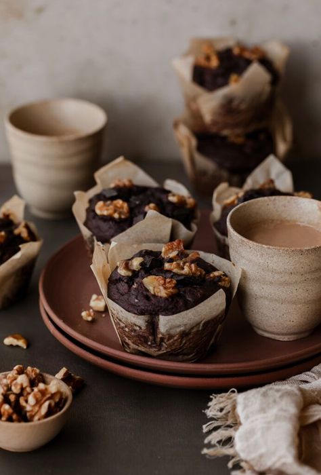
Question: Set the gripper width for the muffin on plate at (x=166, y=296): how wide is it (mm)?
Answer: approx. 90 millimeters

Question: Can you tell whether the parchment paper wrapper at (x=164, y=328) is broader than 49 millimeters? Answer yes or no.
Answer: yes

Question: Before I do anything, I need to know how wide the beige ceramic cup at (x=55, y=151) is. (in mm)
Answer: approx. 78 millimeters

Question: How much length does the chocolate muffin at (x=166, y=281) have (mm)?
Answer: approx. 76 millimeters

Question: What is the length of the walnut half at (x=184, y=268) at its widest or tallest, whichever is longer (mm)?
Answer: approx. 26 millimeters

